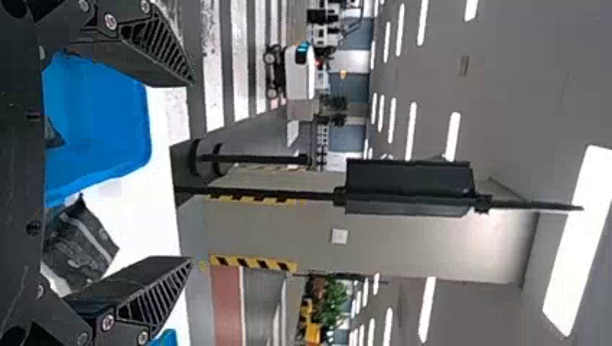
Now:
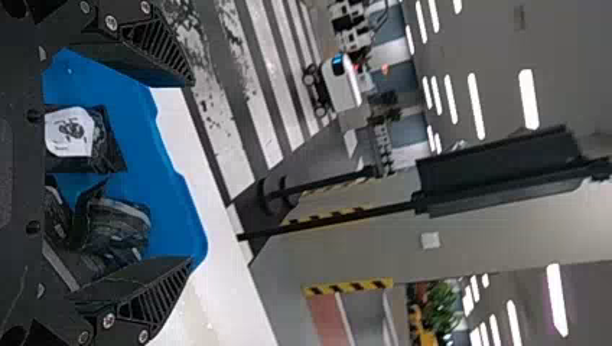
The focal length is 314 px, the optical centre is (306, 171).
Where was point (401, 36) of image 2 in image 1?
[366, 49]
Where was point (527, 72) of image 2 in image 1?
[457, 116]
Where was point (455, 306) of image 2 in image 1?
[344, 306]
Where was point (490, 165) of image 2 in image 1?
[406, 178]
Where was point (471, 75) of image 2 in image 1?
[413, 104]
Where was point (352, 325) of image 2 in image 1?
[248, 304]
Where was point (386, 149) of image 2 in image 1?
[323, 149]
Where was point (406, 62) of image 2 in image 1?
[363, 75]
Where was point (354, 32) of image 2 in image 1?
[325, 29]
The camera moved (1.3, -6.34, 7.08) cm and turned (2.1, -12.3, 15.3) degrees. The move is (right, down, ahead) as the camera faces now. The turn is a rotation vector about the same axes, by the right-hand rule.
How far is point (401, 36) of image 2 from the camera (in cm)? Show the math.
Same point in image 1: (366, 49)
Lens distortion: small
With the camera's turn undone = (366, 49) rotated by (-2.1, 12.3, -15.3) degrees = (402, 35)
Disparity in x = 402 - 401 = 1 px, too small to triangulate
Estimated depth ~ 1142.9 cm
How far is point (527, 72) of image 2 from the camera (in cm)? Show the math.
Same point in image 1: (457, 116)
Lens distortion: small
With the camera's turn undone = (457, 116) rotated by (-2.1, 12.3, -15.3) degrees = (526, 69)
Disparity in y = 69 - 72 = -3 px, too small to triangulate
Estimated depth ~ 359.3 cm
